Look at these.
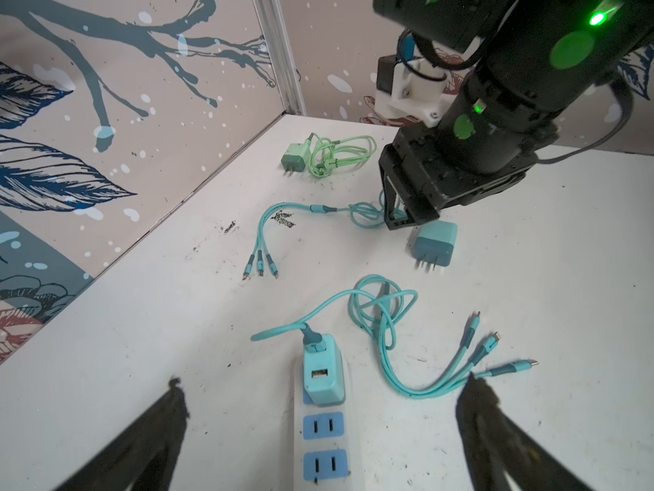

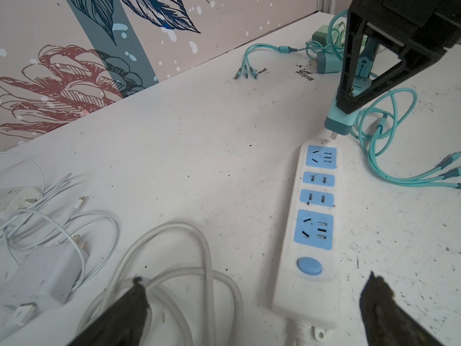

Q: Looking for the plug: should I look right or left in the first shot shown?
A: right
